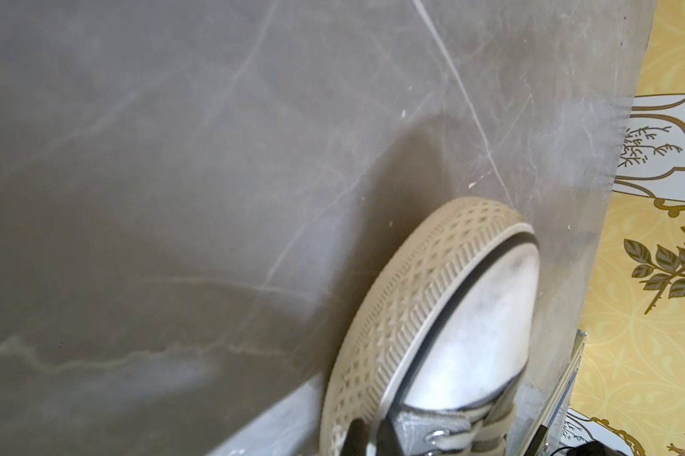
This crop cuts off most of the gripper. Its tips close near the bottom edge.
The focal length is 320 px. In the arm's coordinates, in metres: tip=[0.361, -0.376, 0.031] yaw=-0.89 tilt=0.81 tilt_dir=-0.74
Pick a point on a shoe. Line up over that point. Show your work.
Shoe: pixel (435, 347)
Where the gripper would land: (334, 408)
Error right in the picture ≈ 0.017 m
Error up in the picture ≈ 0.026 m
Picture right, in the arm's axes = (cos(yaw), sin(yaw)) = (cos(-0.89), sin(-0.89)) = (0.629, -0.777)
Picture up, in the arm's axes = (-sin(yaw), cos(yaw)) = (0.777, 0.629)
Move = error right × picture right + error up × picture up = 0.017 × (0.629, -0.777) + 0.026 × (0.777, 0.629) = (0.031, 0.003) m
Goal = tip + move = (0.361, -0.376) + (0.031, 0.003) = (0.392, -0.373) m
Distance to move = √(0.031² + 0.003²) = 0.031 m
Lined up before moving (within 0.02 m)? 0.031 ≥ 0.02, so no
